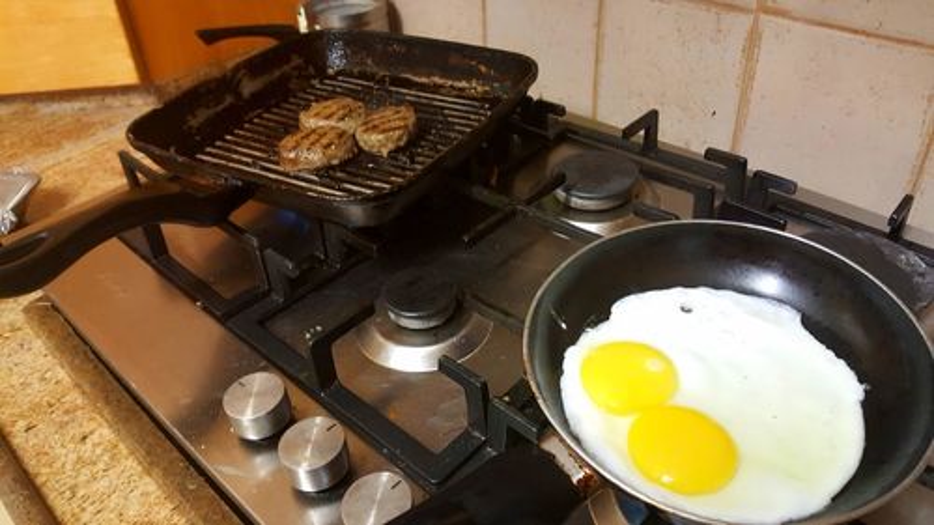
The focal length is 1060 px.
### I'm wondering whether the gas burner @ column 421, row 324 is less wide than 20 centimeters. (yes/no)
yes

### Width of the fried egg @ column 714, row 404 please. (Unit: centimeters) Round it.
Around 17 centimeters, I'd say.

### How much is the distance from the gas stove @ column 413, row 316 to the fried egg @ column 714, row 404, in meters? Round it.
Straight line: 0.20 meters.

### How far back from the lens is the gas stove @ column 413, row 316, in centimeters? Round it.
Maybe 68 centimeters.

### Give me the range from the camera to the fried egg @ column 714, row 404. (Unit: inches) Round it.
About 23 inches from the camera.

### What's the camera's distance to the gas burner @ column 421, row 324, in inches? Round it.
Estimated at 27 inches.

